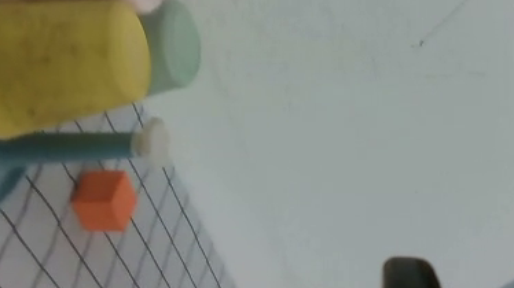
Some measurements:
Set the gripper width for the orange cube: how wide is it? 5.5 cm
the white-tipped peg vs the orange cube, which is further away The orange cube
